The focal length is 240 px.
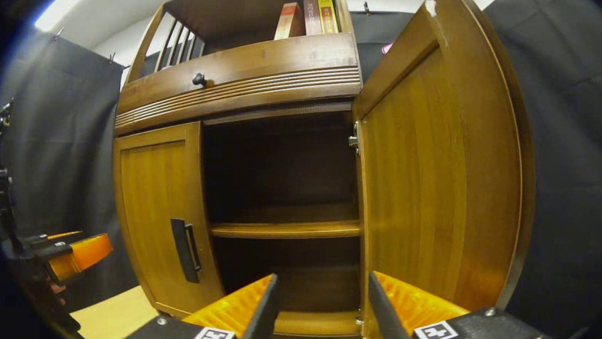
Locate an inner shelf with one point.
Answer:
[285,230]

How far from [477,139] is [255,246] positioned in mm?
888

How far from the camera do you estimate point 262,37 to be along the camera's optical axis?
830 mm

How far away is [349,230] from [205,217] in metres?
0.28

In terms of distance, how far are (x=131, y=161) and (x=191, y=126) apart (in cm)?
20.0

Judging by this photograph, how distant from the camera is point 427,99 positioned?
0.12 m

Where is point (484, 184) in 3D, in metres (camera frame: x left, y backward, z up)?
(-0.082, -0.078, -0.008)

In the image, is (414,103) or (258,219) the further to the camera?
(258,219)

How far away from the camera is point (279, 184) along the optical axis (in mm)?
815

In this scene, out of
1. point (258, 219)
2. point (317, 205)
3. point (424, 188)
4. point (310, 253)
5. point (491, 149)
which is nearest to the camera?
point (491, 149)

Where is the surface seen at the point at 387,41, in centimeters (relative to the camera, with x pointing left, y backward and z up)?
(-40.7, -89.1, 71.1)

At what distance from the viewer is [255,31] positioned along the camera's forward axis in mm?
823

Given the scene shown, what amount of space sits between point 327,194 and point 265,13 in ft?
2.72

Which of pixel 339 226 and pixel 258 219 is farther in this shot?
pixel 258 219

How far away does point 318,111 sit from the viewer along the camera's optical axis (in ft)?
1.26

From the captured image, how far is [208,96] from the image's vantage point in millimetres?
407

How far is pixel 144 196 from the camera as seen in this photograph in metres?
0.43

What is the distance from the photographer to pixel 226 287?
1.442 ft
